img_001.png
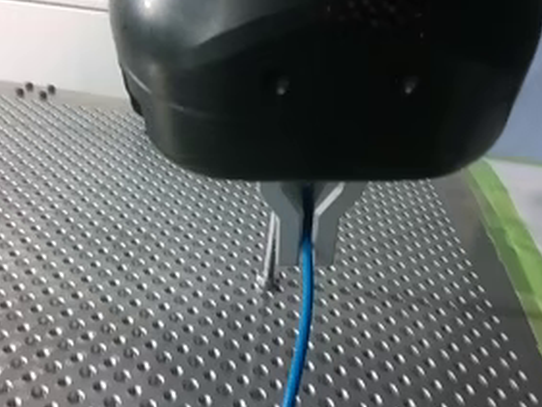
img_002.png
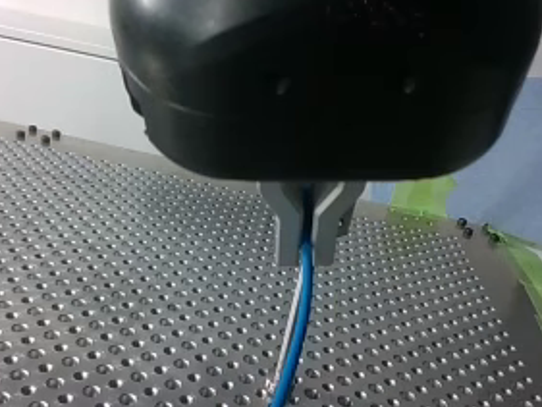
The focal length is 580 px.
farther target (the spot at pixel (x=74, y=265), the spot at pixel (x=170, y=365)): the spot at pixel (x=74, y=265)
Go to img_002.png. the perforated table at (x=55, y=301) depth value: 38 cm
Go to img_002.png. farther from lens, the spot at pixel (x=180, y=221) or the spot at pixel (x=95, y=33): the spot at pixel (x=95, y=33)
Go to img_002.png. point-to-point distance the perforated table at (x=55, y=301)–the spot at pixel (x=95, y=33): 97 cm
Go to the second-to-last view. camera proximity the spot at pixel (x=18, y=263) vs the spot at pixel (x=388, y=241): the spot at pixel (x=18, y=263)
